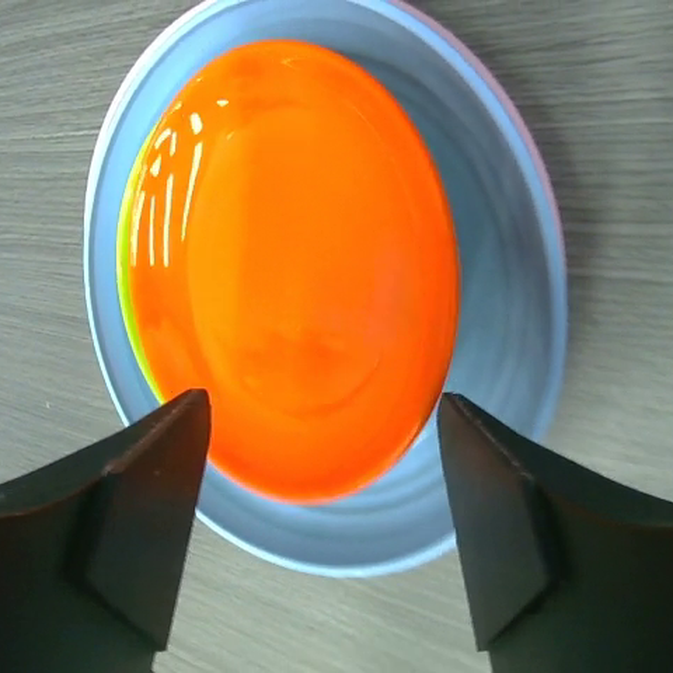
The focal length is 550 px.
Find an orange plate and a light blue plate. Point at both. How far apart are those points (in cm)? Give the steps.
Orange plate: pixel (288, 255), depth ~ 19.1 cm
Light blue plate: pixel (393, 526), depth ~ 19.7 cm
Difference across the image ~ 10.3 cm
Depth difference = 19.7 - 19.1 = 0.6 cm
Distance = sqrt(difference across the image**2 + depth difference**2) = sqrt(10.3**2 + 0.6**2) = 10.3 cm
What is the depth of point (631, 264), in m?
0.166
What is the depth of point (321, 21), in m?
0.167
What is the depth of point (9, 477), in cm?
38.0
